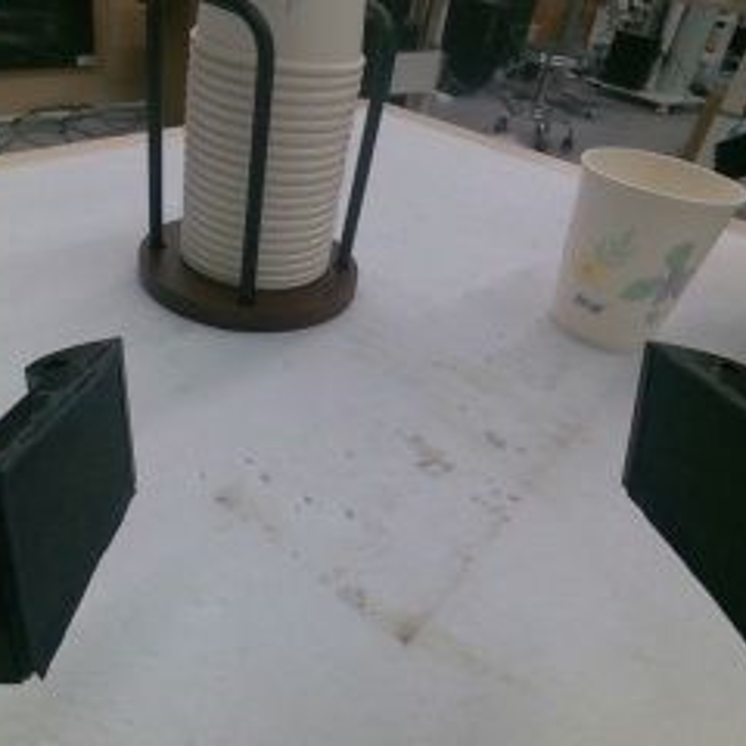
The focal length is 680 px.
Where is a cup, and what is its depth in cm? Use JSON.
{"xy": [657, 203], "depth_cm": 28.0}
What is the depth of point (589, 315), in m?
0.327
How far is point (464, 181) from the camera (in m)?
0.525
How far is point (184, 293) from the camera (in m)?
0.298
